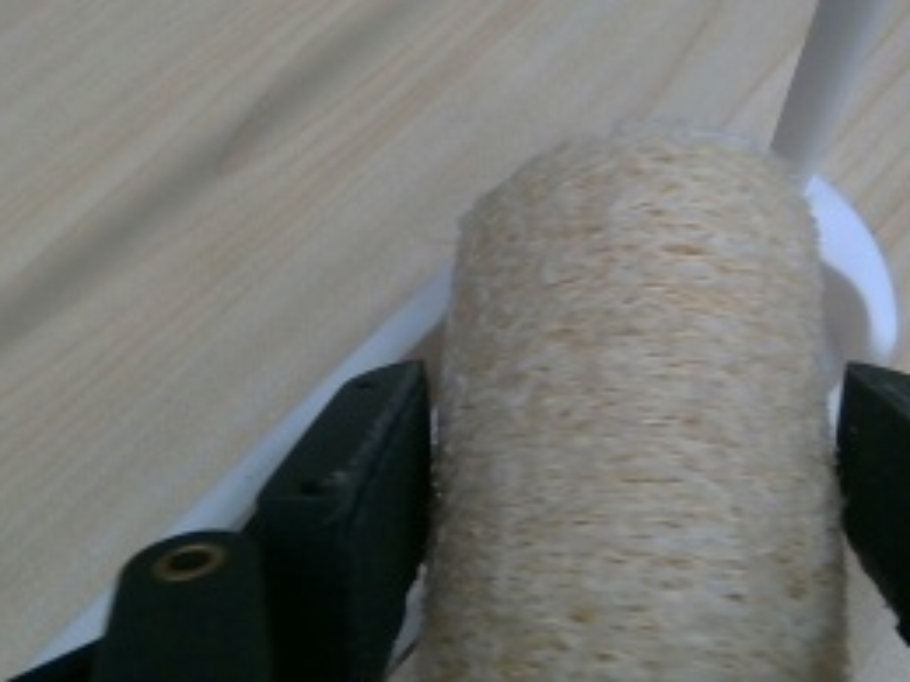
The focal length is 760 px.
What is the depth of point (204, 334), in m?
0.136
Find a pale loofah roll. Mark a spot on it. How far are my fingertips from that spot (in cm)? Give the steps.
Where the fingertips would meet: pixel (632, 421), depth ≈ 11.4 cm
Pale loofah roll: pixel (631, 652), depth ≈ 5.8 cm
Forward = object depth - fingertip depth = 5.8 - 11.4 = -5.6 cm
Right of the fingertips ≈ -0.5 cm
Down from the fingertips ≈ 1.4 cm
Straight-line distance = √(forward² + right² + down²) = √((-5.6)² + (-0.5)² + 1.4²) = 5.8 cm
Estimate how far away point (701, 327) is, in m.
0.068
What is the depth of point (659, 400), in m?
0.065
